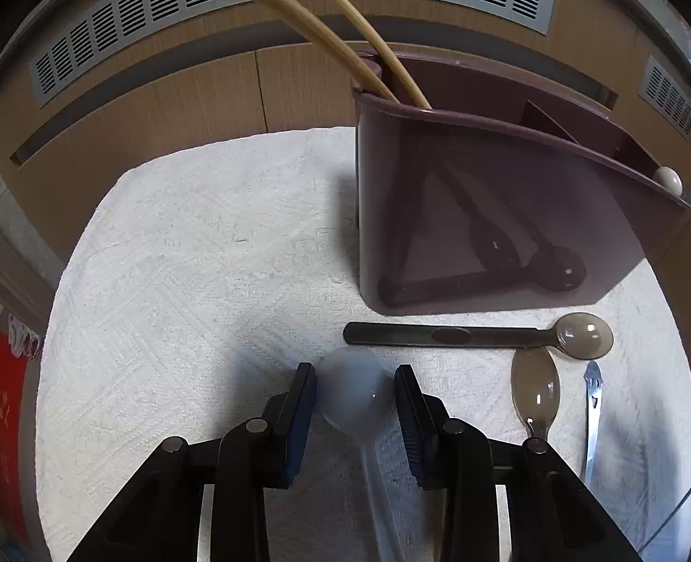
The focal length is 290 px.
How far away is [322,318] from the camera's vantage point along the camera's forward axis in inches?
5.61

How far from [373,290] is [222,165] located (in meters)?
0.191

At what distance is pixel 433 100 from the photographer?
4.50 inches

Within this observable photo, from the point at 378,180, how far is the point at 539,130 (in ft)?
0.340

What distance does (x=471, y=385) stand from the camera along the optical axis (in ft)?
0.399

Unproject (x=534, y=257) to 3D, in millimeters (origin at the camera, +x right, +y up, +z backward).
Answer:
(81, 11, -103)

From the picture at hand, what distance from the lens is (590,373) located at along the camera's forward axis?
0.386 feet

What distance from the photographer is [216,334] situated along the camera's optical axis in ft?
0.449

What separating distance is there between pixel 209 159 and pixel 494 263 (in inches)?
10.11

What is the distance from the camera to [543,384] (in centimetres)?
11.6

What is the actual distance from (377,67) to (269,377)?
13.7cm

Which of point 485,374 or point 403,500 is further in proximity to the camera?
point 485,374

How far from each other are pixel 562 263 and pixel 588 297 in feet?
0.217

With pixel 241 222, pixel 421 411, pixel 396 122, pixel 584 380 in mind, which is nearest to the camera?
pixel 396 122

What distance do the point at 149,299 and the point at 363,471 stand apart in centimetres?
15.4

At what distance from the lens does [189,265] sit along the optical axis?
0.163 metres

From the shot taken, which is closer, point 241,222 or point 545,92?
point 545,92

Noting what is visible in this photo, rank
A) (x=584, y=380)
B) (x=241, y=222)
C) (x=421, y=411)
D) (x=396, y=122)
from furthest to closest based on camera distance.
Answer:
(x=241, y=222) → (x=584, y=380) → (x=421, y=411) → (x=396, y=122)

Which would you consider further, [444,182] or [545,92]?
[545,92]

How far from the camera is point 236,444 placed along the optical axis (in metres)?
0.067

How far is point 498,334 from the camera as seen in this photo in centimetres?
13.5

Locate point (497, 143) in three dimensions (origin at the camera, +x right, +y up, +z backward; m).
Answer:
(0.039, 0.037, -0.061)

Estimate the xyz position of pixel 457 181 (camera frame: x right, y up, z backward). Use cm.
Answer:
(3.2, 2.9, -7.4)
